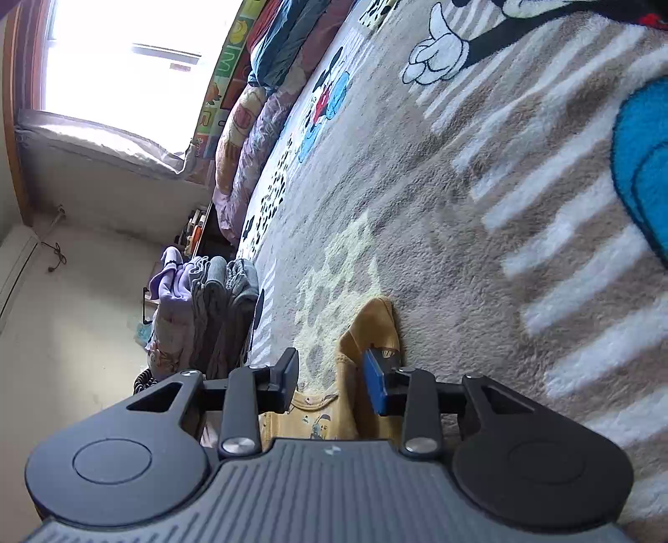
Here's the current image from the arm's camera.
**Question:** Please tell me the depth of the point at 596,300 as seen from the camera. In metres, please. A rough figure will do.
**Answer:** 0.07

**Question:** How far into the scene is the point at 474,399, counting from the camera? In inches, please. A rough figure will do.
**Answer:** 3

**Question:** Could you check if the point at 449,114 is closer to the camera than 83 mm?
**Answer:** no

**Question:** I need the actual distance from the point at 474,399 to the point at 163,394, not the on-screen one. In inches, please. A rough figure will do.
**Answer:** 3

